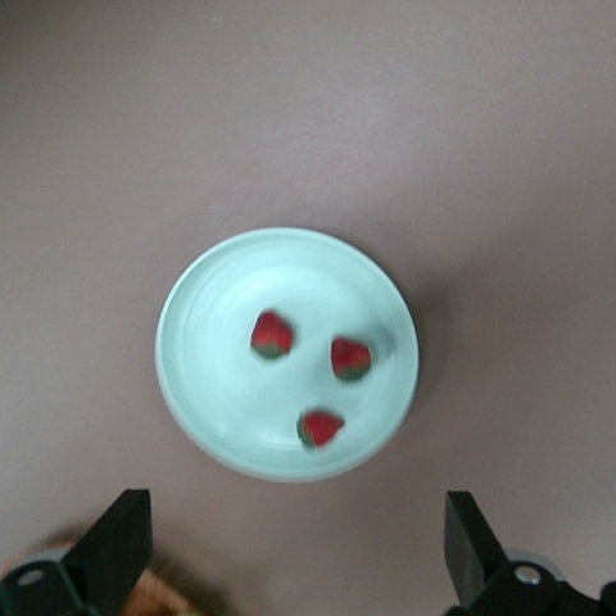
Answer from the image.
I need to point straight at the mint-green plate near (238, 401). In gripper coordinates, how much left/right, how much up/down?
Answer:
6 centimeters left, 3 centimeters down.
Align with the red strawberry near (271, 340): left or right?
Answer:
Left.
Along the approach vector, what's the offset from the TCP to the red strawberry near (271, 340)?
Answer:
20 centimeters.
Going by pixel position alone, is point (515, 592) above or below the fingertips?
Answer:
Below.
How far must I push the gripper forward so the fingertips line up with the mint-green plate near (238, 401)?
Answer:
23 centimeters.
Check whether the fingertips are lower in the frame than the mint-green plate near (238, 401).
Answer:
Yes.
